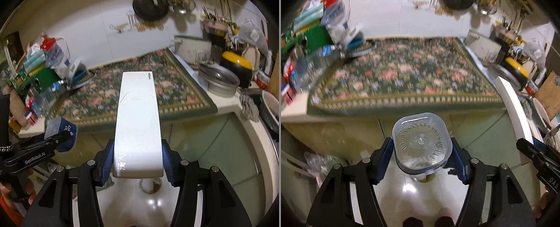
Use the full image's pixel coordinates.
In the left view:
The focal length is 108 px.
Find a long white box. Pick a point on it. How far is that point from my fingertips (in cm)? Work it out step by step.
Where the fingertips would meet: pixel (137, 144), depth ≈ 12.9 cm
Long white box: pixel (137, 120), depth ≈ 12.6 cm
Ahead = object depth - fingertip depth = 12.6 - 12.9 = -0.3 cm
Right of the fingertips ≈ 0.0 cm
Down from the fingertips ≈ -3.1 cm
Distance = √(ahead² + right² + down²) = √((-0.3)² + 0.0² + (-3.1)²) = 3.1 cm
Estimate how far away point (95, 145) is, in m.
0.481
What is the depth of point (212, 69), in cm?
41.7
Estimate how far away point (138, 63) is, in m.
0.678
